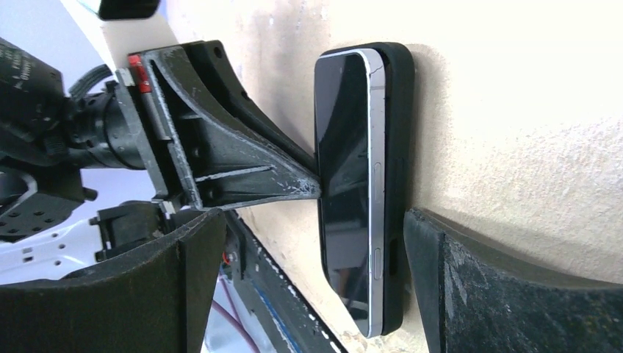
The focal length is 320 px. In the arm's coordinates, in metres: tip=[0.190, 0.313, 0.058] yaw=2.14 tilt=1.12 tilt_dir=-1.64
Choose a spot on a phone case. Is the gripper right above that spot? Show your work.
Phone case: pixel (401, 69)
Where the gripper would land: (354, 204)
Offset right in the image ≈ 0.016 m
Offset up in the image ≈ 0.064 m
Image right, in the arm's axes = (cos(yaw), sin(yaw)) = (cos(2.14), sin(2.14)) = (-0.539, 0.842)
Image up, in the arm's axes = (-sin(yaw), cos(yaw)) = (-0.842, -0.539)
Move = offset right × image right + offset up × image up = 0.016 × (-0.539, 0.842) + 0.064 × (-0.842, -0.539) = (-0.063, -0.021) m
Target = tip + move = (0.190, 0.313) + (-0.063, -0.021) = (0.127, 0.292) m
Distance to move = √((-0.063)² + (-0.021)²) = 0.066 m
Lined up (within 0.02 m)? 0.066 ≥ 0.02, so no
